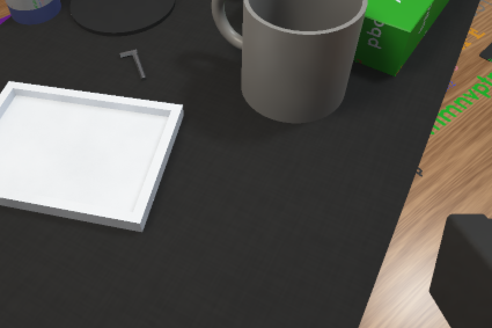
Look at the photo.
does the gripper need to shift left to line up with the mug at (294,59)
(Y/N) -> N.
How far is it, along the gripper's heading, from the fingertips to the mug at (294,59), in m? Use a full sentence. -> The mug at (294,59) lies ahead of the gripper tips, along the gripper axis, by 0.218 m.
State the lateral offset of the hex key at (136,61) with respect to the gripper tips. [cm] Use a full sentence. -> To be in line with the hex key at (136,61), the fingertips should slide 5.6 cm left.
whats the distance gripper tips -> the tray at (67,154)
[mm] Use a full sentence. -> The separation between the fingertips and the tray at (67,154) measures 253 mm.
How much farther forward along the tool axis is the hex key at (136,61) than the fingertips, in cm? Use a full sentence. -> The along-axis distance from the fingertips to the hex key at (136,61) works out to 30.6 cm.
